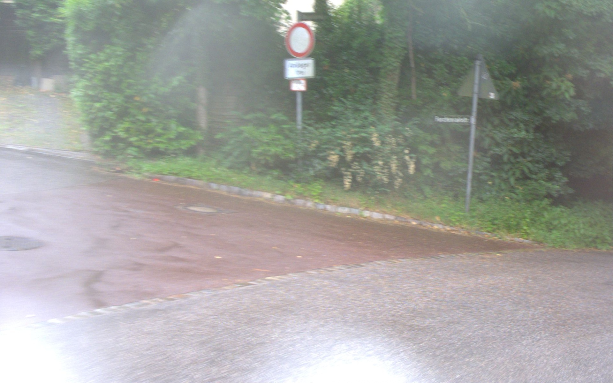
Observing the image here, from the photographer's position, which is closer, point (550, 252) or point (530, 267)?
point (530, 267)

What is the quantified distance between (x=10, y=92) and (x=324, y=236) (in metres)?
12.3

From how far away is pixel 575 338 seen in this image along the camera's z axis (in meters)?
9.85

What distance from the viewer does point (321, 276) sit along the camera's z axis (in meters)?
12.2

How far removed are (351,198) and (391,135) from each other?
1224 millimetres

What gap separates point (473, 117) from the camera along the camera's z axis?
731 inches

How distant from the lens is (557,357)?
8912 mm

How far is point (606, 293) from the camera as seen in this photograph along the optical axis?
44.5 ft

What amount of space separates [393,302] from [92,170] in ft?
29.1

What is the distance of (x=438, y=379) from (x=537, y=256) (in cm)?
961

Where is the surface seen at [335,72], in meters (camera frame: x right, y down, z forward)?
(0.54, -2.01, 19.22)

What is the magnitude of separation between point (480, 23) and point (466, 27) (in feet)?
0.96

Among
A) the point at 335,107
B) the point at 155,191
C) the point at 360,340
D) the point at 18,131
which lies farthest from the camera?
the point at 18,131

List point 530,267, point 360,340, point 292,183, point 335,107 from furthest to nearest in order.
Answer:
point 335,107, point 292,183, point 530,267, point 360,340

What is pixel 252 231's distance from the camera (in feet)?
48.4

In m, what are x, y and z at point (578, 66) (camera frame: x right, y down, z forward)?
(4.90, -2.16, 19.54)

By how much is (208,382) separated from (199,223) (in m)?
7.77

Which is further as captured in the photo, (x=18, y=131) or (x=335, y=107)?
(x=18, y=131)

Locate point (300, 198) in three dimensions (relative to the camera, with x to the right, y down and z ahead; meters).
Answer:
(-0.07, 0.17, 17.83)

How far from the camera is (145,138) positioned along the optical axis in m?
19.2

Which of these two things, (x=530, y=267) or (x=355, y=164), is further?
(x=355, y=164)

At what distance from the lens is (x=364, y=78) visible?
18921 mm

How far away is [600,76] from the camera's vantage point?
1958 cm
